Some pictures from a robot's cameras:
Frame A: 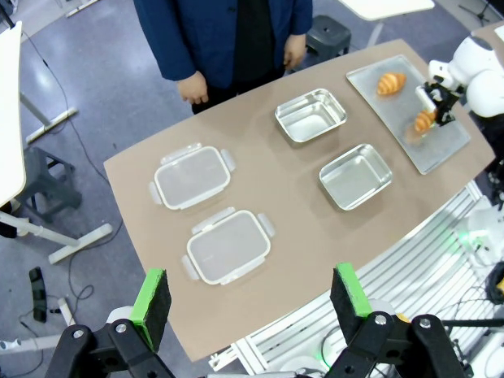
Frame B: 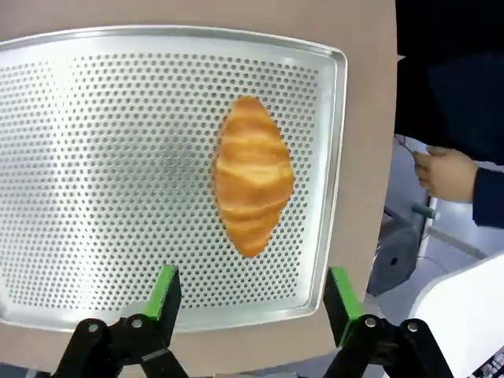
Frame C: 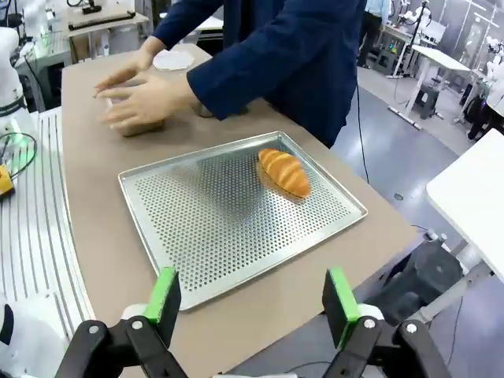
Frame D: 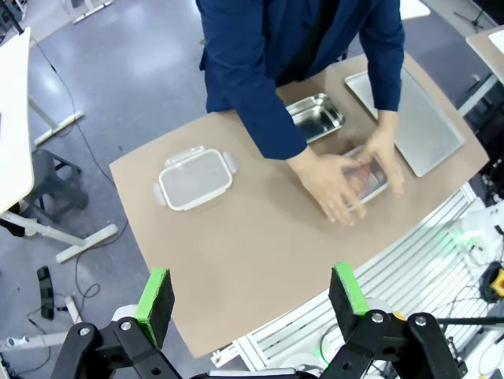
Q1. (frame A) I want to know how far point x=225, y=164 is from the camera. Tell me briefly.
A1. Approximately 78.1 centimeters.

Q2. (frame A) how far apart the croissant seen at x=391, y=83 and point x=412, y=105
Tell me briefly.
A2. About 11.1 centimeters.

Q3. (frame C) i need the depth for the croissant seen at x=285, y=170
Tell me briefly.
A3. Roughly 55.0 centimeters.

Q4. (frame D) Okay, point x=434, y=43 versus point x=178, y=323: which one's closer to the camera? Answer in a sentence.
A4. It looks like point x=178, y=323 is nearer.

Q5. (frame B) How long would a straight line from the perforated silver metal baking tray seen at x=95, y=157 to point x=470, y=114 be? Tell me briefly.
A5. Around 52.7 centimeters.

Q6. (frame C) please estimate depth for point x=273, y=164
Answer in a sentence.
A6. The depth is 56.2 centimeters.

